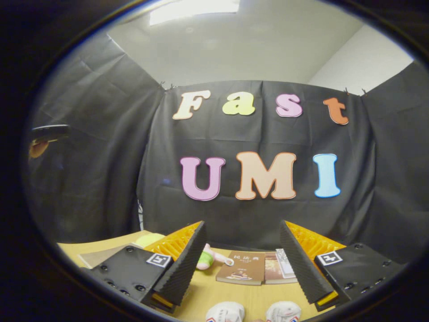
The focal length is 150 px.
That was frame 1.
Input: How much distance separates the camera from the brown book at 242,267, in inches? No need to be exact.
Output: 17
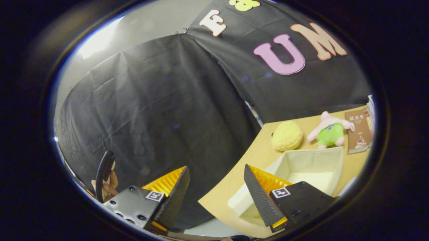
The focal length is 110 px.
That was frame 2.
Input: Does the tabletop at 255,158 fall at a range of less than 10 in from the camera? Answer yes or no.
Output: No
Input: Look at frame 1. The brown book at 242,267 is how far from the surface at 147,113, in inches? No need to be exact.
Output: 57
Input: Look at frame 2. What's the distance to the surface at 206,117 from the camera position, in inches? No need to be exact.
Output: 30
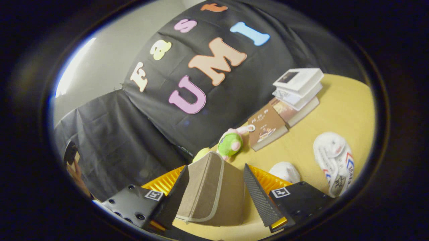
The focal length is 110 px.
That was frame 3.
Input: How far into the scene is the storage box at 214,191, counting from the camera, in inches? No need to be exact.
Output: 9
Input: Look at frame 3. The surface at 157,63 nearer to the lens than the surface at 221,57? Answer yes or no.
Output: No
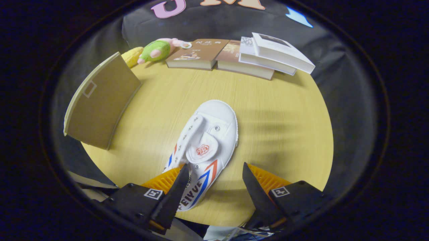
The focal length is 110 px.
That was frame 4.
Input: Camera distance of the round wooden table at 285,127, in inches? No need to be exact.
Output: 8
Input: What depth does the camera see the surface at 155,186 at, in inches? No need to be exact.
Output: 3
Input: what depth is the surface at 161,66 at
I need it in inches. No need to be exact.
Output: 13
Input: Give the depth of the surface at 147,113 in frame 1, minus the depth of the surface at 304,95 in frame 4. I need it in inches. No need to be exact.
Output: 38
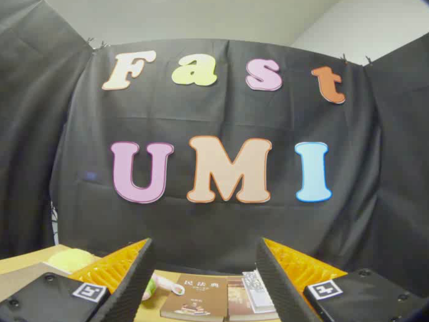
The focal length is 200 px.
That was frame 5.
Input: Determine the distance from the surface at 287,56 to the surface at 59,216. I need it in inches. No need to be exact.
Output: 72
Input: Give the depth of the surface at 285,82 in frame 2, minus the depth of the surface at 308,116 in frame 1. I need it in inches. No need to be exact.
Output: -12
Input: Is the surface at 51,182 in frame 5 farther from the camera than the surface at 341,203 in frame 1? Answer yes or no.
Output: Yes
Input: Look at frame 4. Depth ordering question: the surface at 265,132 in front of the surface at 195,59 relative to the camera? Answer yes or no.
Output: Yes
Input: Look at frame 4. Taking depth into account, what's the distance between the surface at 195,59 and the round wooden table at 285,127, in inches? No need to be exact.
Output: 12
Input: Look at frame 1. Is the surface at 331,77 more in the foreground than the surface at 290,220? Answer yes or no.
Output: No
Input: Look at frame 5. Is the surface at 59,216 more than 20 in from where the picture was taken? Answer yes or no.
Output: Yes
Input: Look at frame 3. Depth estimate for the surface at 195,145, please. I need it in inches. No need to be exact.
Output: 45
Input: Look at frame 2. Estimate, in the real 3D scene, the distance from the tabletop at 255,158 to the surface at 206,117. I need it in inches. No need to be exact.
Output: 18
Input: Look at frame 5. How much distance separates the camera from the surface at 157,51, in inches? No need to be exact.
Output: 46
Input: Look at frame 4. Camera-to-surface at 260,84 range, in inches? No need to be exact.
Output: 10
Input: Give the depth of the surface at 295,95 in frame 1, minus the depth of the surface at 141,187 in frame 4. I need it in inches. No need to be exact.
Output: 38
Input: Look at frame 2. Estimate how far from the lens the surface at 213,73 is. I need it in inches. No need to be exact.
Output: 35
